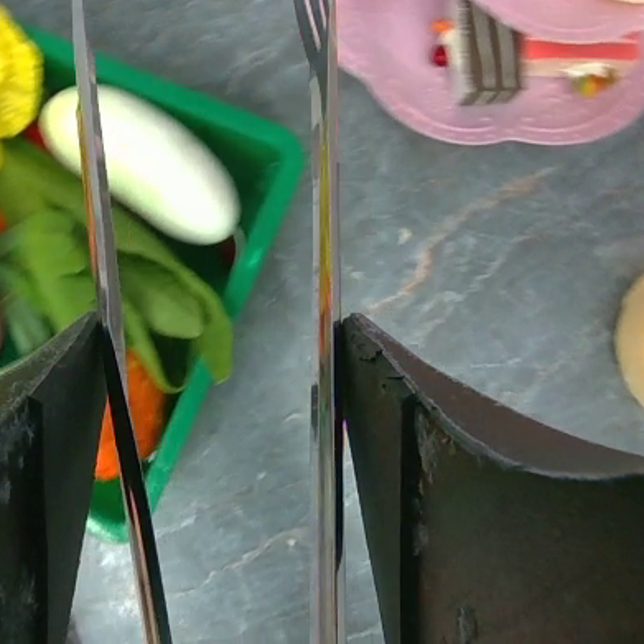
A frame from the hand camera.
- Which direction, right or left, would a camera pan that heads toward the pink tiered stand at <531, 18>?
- right
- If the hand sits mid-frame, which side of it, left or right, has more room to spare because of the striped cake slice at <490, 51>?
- left
